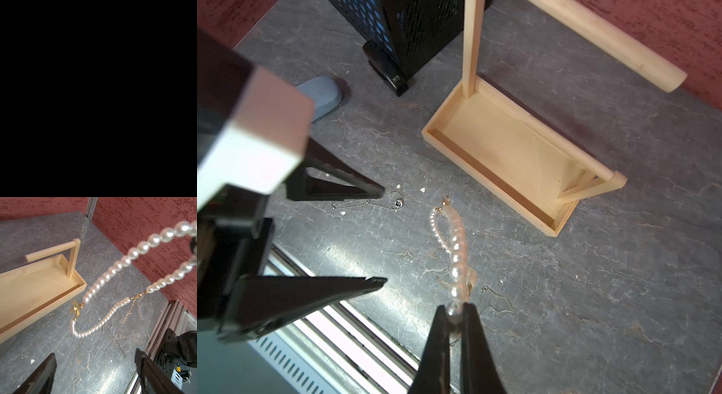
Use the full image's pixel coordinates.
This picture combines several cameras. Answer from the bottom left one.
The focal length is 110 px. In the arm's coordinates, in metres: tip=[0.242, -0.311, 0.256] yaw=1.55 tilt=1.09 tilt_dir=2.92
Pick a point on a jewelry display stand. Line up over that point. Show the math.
Jewelry display stand: pixel (17, 299)
Spot straight below the gripper: (62, 367)
Error right in the picture ≈ -0.154 m
Error up in the picture ≈ 0.156 m
Picture right, in the arm's axes = (cos(yaw), sin(yaw)) = (cos(1.55), sin(1.55)) = (0.021, 1.000)
Picture up, in the arm's axes = (-sin(yaw), cos(yaw)) = (-1.000, 0.021)
Move = error right × picture right + error up × picture up = -0.154 × (0.021, 1.000) + 0.156 × (-1.000, 0.021) = (-0.159, -0.151) m
New position = tip + move = (0.242, -0.311) + (-0.159, -0.151) = (0.083, -0.462) m
Length of the move = √((-0.159)² + (-0.151)²) = 0.219 m
Lined up before moving (within 0.02 m)? 0.219 ≥ 0.02, so no
